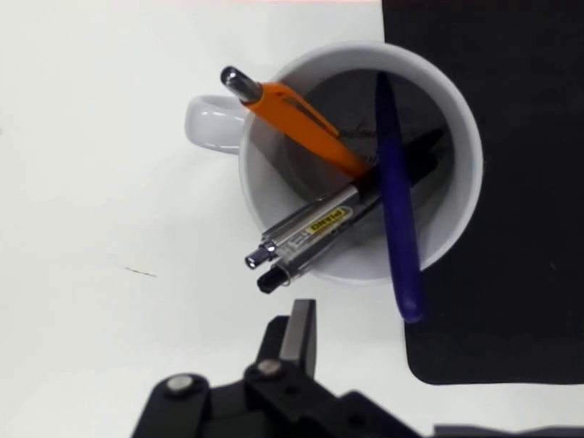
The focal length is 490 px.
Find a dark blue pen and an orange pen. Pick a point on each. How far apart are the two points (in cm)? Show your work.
Dark blue pen: at (400, 223), depth ≈ 18.4 cm
Orange pen: at (305, 126), depth ≈ 18.1 cm
Difference across the image ≈ 5.0 cm
Depth difference = 18.4 - 18.1 = 0.3 cm
Straight-line distance = √(difference across the image² + depth difference²) = √(5.0² + 0.3²) = 5.0 cm
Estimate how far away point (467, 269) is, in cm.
28.7
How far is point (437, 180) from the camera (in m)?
0.243
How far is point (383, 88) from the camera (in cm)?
22.4
